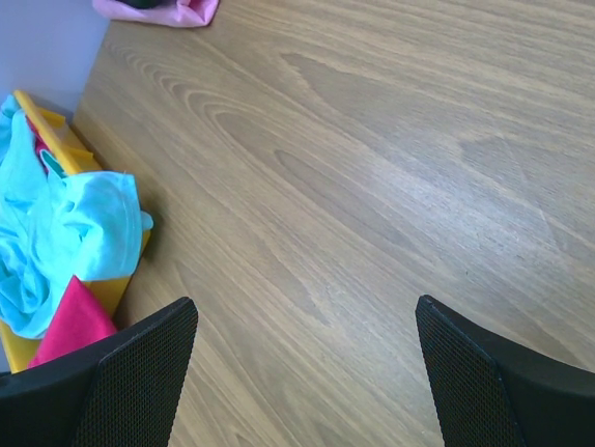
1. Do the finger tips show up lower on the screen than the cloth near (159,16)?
yes
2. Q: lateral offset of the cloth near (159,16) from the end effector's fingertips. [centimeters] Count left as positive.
16.6
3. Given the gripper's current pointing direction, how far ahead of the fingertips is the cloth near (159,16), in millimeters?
397
